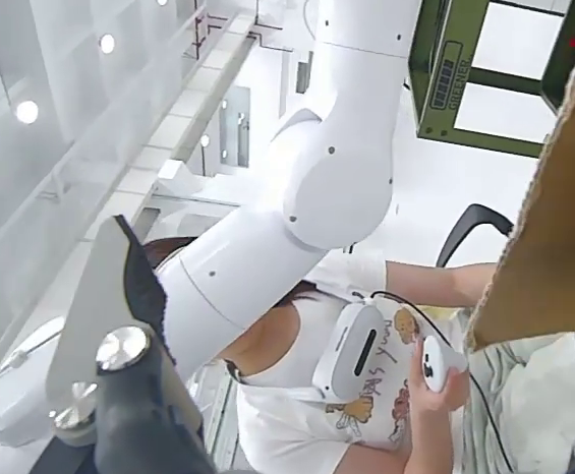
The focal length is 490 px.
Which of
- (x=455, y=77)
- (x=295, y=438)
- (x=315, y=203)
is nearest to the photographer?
(x=315, y=203)

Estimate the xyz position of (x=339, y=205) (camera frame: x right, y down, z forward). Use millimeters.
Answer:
(39, -25, 399)

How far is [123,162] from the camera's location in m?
6.479

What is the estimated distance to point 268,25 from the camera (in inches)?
263.71

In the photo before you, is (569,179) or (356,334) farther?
(356,334)

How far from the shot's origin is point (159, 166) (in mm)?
6348

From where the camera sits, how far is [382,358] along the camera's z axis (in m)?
0.802

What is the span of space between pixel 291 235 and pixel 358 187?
0.069m

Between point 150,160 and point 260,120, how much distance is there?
58.70 inches

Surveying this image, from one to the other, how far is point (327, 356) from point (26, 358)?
1.476ft

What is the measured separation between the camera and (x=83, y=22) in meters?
5.602

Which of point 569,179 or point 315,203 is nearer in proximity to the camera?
point 569,179

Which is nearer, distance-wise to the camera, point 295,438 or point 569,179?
point 569,179

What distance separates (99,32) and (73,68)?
0.531 meters

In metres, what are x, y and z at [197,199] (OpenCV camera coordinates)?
(-1.118, -0.467, 6.364)

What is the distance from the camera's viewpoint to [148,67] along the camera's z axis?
6.576 m

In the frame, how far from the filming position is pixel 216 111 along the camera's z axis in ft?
22.629

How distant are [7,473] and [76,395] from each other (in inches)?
14.19

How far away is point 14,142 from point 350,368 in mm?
5349

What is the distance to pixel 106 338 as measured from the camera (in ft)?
0.298

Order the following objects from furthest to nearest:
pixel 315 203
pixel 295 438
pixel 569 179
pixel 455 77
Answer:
1. pixel 295 438
2. pixel 455 77
3. pixel 315 203
4. pixel 569 179

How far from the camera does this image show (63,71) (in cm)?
555.9

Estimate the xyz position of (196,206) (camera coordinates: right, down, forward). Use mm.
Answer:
(-1122, -378, 6333)
